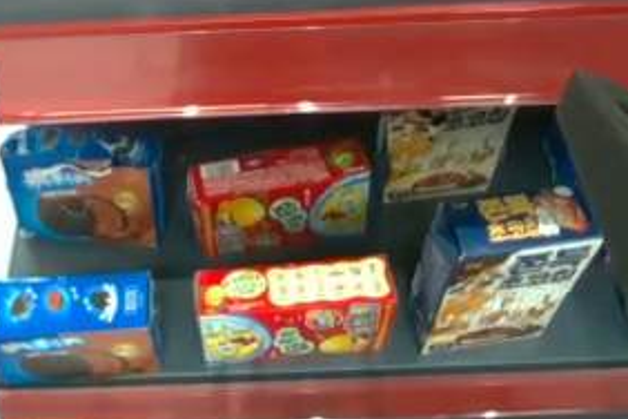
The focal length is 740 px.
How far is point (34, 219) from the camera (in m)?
0.646
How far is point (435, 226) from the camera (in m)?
0.511
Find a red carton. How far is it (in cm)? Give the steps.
Position in the image: (275, 199)
Opposite edges: (192, 210), (369, 186)
Size in the image = √((369 - 192)² + (210 - 186)²) = 179 px
Actual size ≈ 14.7 cm
Distance = focal length · actual size / size in the image = 740 · 14.7 / 179 = 60.8 cm
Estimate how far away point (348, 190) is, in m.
0.614
